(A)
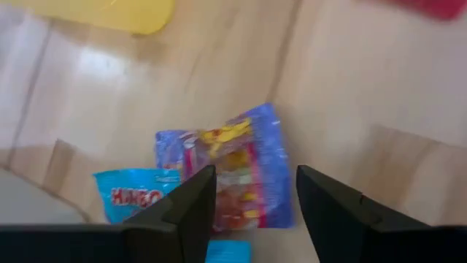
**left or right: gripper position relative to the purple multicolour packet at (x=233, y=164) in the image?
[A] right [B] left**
A

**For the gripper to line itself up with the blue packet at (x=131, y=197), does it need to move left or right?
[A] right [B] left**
B

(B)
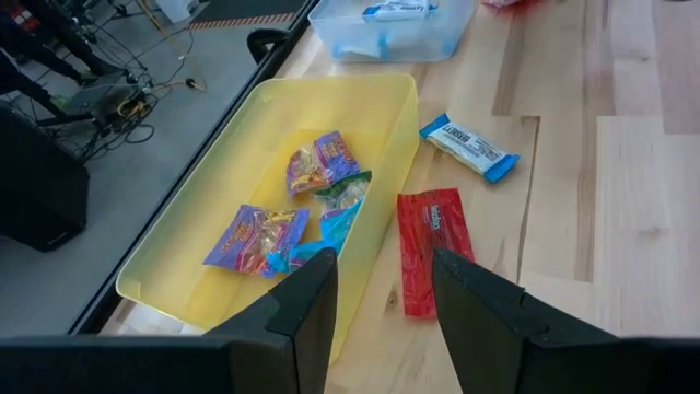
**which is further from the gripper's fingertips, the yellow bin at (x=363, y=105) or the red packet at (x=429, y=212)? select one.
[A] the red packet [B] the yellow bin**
B

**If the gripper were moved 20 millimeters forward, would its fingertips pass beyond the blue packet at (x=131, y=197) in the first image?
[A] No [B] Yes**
A

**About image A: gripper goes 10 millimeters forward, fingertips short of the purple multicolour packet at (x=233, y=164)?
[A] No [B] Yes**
B

